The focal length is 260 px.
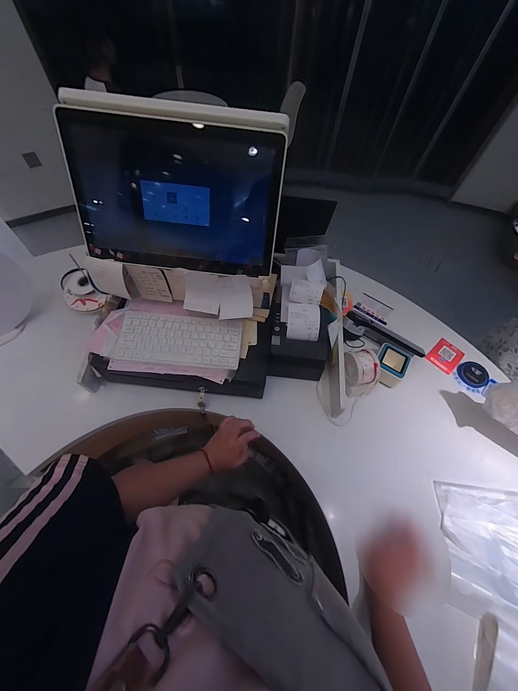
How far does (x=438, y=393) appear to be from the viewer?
2.359 ft

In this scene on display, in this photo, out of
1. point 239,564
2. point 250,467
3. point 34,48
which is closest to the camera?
point 239,564

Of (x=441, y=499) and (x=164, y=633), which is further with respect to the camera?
(x=441, y=499)

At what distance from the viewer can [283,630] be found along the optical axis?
7.95 inches

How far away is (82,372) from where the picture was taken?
0.62 meters

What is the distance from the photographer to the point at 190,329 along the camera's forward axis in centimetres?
61.8

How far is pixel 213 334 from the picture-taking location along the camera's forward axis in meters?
0.62

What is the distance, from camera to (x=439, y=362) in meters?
0.78

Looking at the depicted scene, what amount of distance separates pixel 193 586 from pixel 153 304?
578mm

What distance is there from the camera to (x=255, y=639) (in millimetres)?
184

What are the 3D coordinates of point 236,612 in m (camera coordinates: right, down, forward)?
(-0.017, 0.202, 0.195)

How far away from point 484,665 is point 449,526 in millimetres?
190

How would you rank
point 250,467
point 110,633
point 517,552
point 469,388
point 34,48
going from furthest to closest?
point 34,48 → point 250,467 → point 469,388 → point 517,552 → point 110,633

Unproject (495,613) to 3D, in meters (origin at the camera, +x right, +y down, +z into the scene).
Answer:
(0.417, 0.473, 0.455)

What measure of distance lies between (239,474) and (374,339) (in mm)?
848

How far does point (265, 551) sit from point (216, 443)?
0.914 ft

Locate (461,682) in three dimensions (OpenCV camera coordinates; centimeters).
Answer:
(33.0, 55.0, 42.1)

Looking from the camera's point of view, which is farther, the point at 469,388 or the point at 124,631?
the point at 469,388

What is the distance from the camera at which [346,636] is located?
23.5 cm

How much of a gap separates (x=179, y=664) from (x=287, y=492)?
3.497 feet

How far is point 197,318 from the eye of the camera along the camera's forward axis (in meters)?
0.63

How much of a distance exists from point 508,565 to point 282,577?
564 millimetres

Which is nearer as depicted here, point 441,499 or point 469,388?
point 441,499
